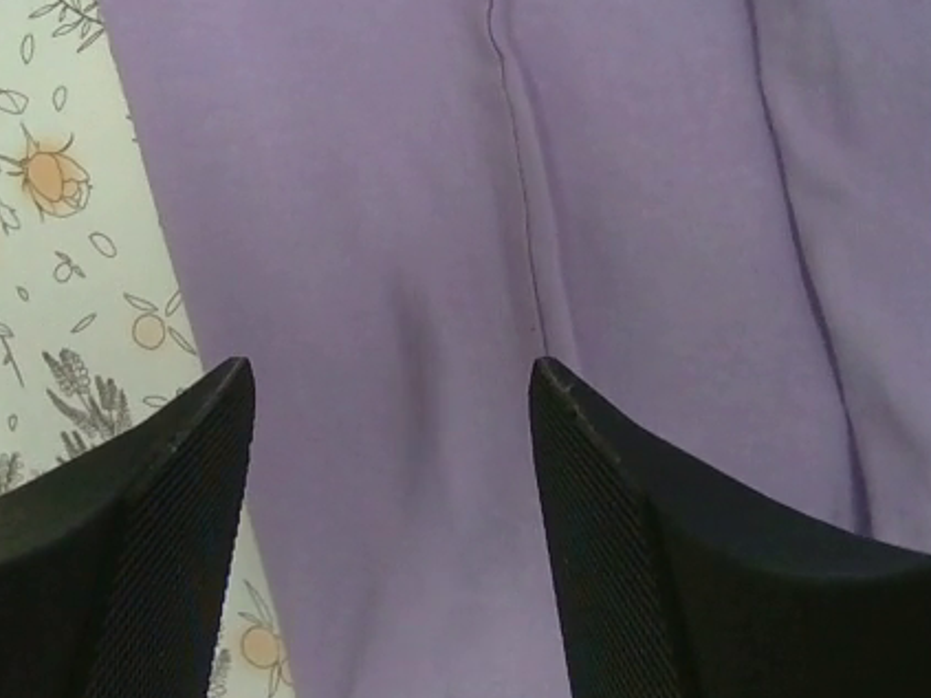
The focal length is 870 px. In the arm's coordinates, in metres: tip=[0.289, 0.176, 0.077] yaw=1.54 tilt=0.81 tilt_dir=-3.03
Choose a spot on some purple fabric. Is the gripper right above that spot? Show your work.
Purple fabric: pixel (432, 12)
Going straight down, the gripper lands at: (430, 323)
Offset right in the picture: about 0.001 m
Offset up in the picture: about 0.075 m
Picture right, in the arm's axes = (cos(yaw), sin(yaw)) = (cos(1.54), sin(1.54)) = (0.031, 1.000)
Picture up, in the arm's axes = (-sin(yaw), cos(yaw)) = (-1.000, 0.031)
Move = offset right * picture right + offset up * picture up = 0.001 * (0.031, 1.000) + 0.075 * (-1.000, 0.031) = (-0.075, 0.003) m
Goal = tip + move = (0.289, 0.176) + (-0.075, 0.003) = (0.214, 0.179) m
Length of the move = sqrt((-0.075)^2 + 0.003^2) = 0.075 m
Lined up (within 0.02 m)? 0.075 >= 0.02, so no
